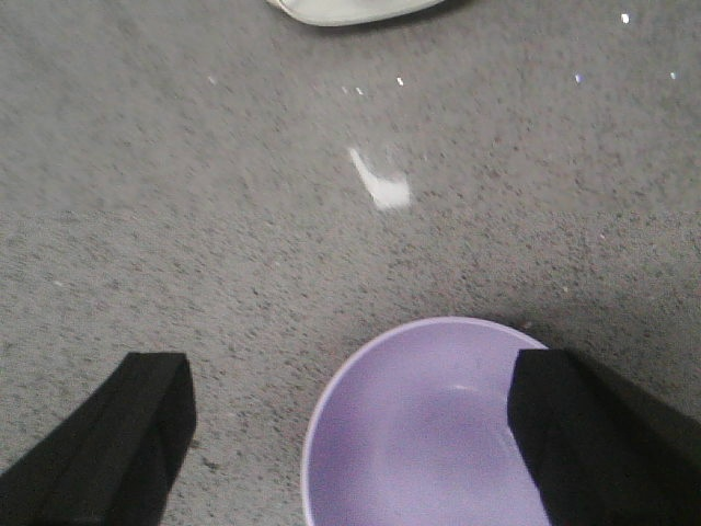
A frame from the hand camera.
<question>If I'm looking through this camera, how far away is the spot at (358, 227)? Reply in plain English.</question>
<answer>The z-distance from the camera to the spot at (358, 227) is 35.8 centimetres.</answer>
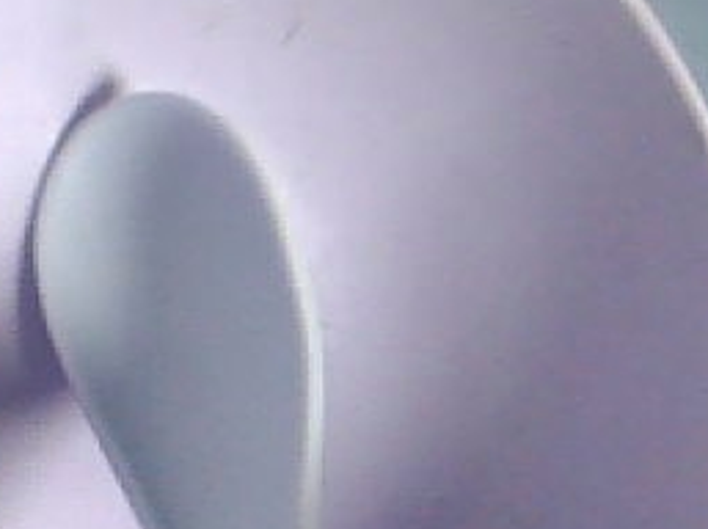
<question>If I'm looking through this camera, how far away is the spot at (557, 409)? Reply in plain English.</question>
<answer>The z-distance from the camera to the spot at (557, 409) is 19.0 centimetres.</answer>
